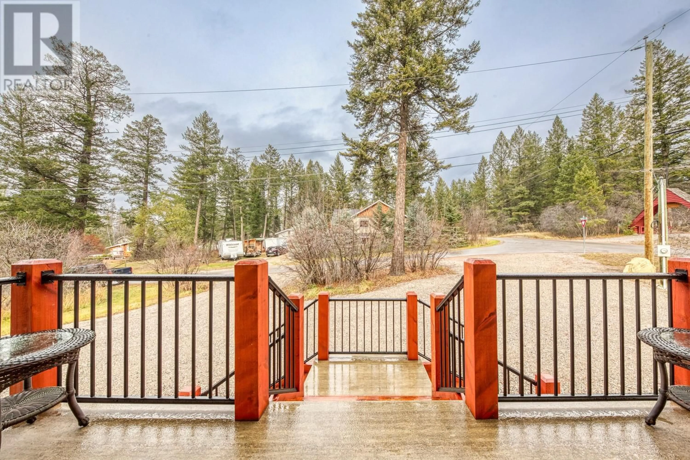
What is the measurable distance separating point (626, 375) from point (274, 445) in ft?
17.4

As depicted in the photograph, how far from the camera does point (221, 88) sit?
11.8 metres

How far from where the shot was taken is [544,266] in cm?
1052

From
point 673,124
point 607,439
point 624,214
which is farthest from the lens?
point 624,214

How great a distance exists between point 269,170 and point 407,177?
21.1 m

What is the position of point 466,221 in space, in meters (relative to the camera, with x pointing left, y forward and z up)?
(-11.05, 23.86, 0.79)

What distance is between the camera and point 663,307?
5996 millimetres

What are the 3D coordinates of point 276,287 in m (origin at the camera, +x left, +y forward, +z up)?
(0.54, 2.09, -0.46)

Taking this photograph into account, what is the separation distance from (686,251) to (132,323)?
17615 mm

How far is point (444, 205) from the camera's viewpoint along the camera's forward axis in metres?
21.3

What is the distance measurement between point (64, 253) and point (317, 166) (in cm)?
2396

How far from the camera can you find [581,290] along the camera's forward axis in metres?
7.30

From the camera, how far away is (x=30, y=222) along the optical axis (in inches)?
437

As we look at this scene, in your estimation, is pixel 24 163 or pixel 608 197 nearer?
pixel 24 163

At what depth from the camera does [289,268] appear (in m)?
8.94

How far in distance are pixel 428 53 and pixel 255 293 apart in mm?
10820

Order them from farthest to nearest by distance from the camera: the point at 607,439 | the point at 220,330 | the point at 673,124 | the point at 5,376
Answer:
the point at 673,124 → the point at 220,330 → the point at 607,439 → the point at 5,376

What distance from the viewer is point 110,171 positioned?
15391 millimetres

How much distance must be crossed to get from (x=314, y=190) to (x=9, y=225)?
51.0 ft

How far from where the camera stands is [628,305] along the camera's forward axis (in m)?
6.32

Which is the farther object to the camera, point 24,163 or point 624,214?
point 624,214

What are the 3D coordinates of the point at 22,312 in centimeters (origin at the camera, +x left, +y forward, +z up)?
(209, 170, -53)

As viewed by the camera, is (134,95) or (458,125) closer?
(458,125)
